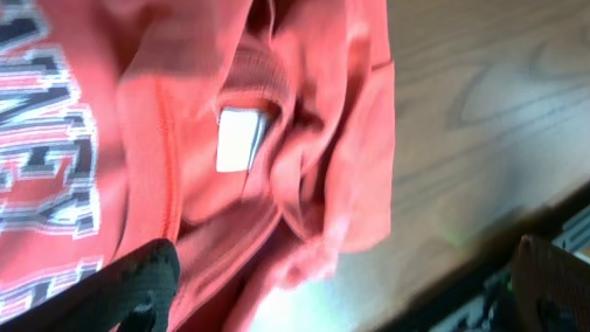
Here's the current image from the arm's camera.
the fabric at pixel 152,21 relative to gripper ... Left: 77 millimetres / up: 42 millimetres / forward: 83 millimetres.
